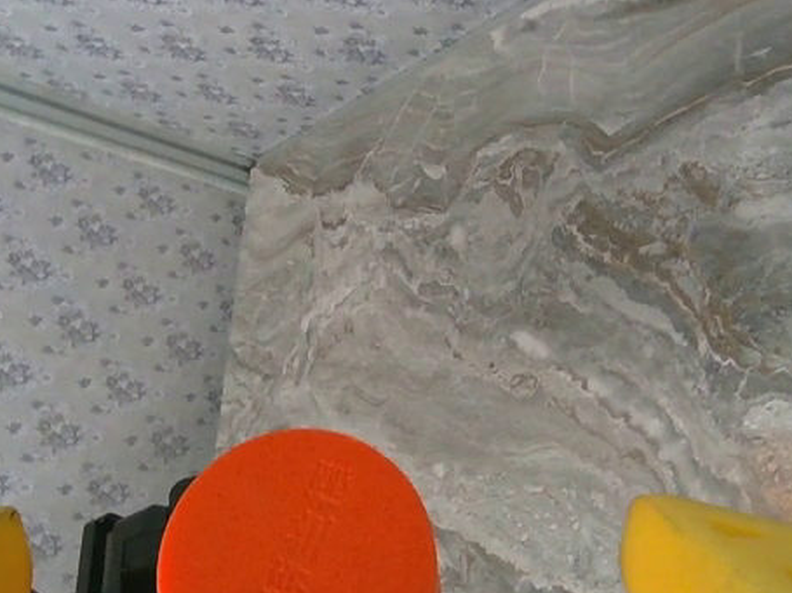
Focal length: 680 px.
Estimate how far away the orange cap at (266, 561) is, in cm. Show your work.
Actual size ~ 4.9 cm
Edges: (159, 561), (436, 561)
Size in the image = 436 - 159 = 277 px
Depth = focal length * actual size / size in the image = 680 * 4.9 / 277 = 12.0 cm
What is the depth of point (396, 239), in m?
0.58
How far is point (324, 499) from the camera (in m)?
0.13
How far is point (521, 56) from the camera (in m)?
0.50
